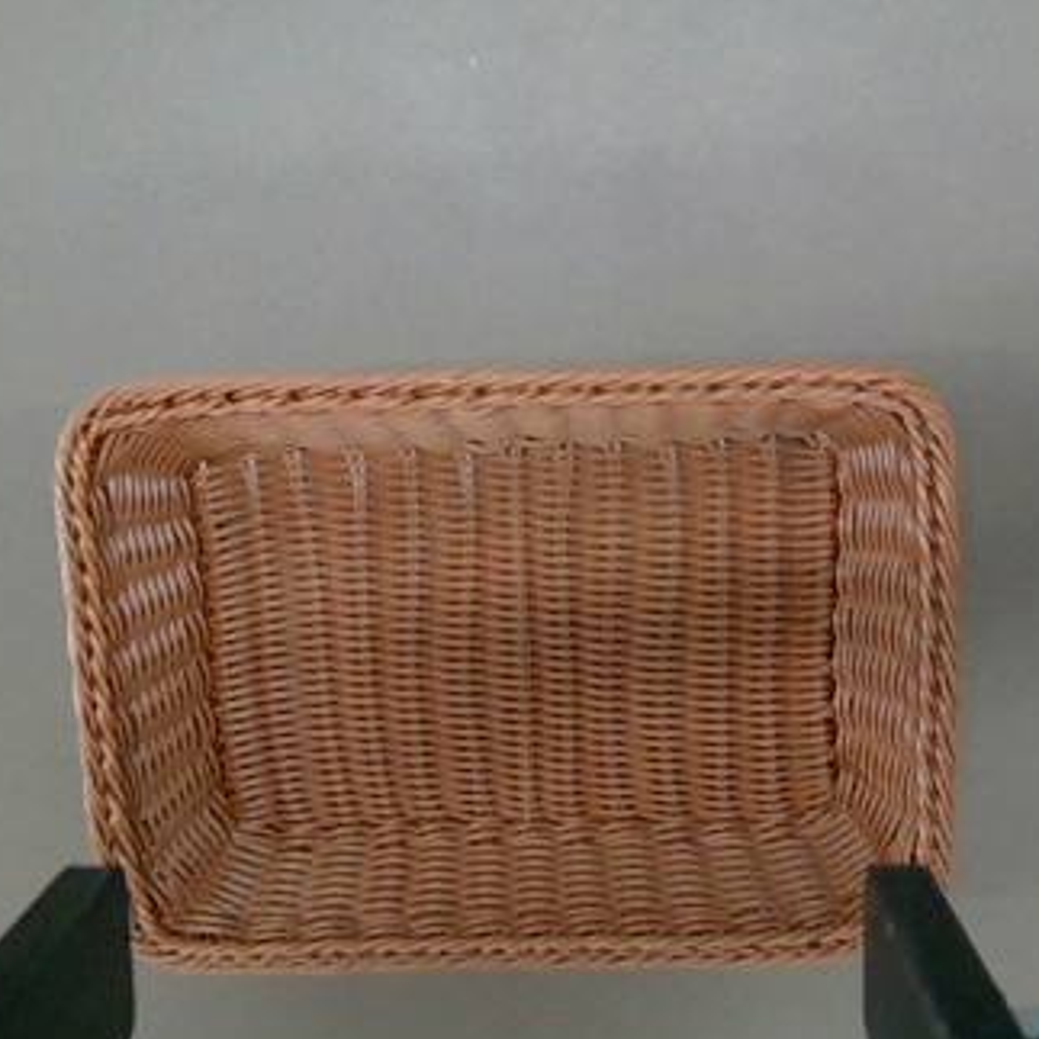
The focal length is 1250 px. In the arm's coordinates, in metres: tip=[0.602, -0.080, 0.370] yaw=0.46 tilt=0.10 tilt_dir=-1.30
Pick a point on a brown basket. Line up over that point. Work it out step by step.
Brown basket: pixel (480, 667)
Going straight down, the gripper lands at: (568, 426)
Offset right in the picture ≈ -0.040 m
Offset up in the picture ≈ -0.111 m
Picture right, in the arm's axes = (cos(yaw), sin(yaw)) = (cos(0.46), sin(0.46)) = (0.896, 0.444)
Picture up, in the arm's axes = (-sin(yaw), cos(yaw)) = (-0.444, 0.896)
Move = offset right × picture right + offset up × picture up = -0.040 × (0.896, 0.444) + (-0.111) × (-0.444, 0.896) = (0.013, -0.117) m
Goal = tip + move = (0.602, -0.080) + (0.013, -0.117) = (0.615, -0.197) m
Length of the move = √(0.013² + (-0.117)²) = 0.118 m
Lined up to begin with (within 0.02 m)? 0.118 ≥ 0.02, so no
